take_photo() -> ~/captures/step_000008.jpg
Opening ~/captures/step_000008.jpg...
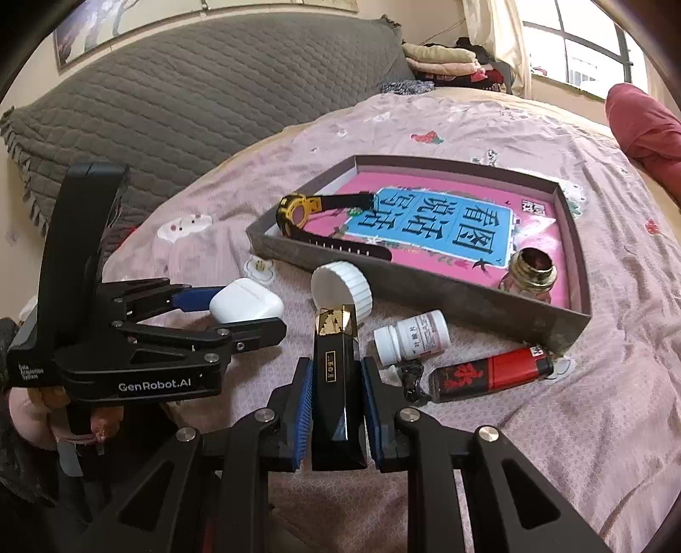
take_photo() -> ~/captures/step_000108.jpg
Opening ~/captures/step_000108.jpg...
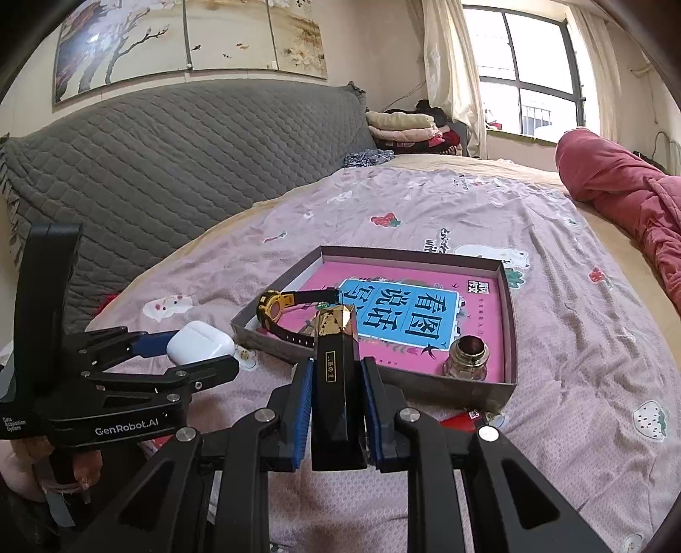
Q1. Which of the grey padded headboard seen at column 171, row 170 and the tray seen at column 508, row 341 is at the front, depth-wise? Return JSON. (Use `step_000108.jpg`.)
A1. {"answer": "tray"}

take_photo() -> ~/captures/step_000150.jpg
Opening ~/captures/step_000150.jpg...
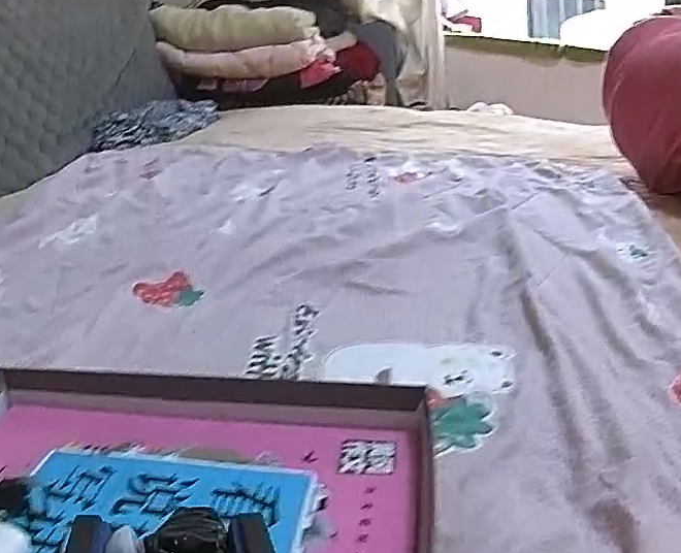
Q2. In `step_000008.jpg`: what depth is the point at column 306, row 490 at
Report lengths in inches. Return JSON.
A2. {"answer_in": 4.4}

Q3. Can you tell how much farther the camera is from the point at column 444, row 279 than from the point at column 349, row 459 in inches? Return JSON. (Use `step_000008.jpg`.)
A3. {"answer_in": 2.6}

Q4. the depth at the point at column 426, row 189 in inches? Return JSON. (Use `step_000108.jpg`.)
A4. {"answer_in": 28.5}

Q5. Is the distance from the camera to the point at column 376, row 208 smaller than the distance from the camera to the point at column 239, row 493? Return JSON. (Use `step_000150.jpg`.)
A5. {"answer": false}

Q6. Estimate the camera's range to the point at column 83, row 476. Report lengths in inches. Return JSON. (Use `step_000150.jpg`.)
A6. {"answer_in": 13.0}

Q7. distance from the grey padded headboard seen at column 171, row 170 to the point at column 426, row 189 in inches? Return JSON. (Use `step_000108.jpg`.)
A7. {"answer_in": 30.9}

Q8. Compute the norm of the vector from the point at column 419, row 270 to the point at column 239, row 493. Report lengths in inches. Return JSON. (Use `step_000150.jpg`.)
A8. {"answer_in": 14.1}

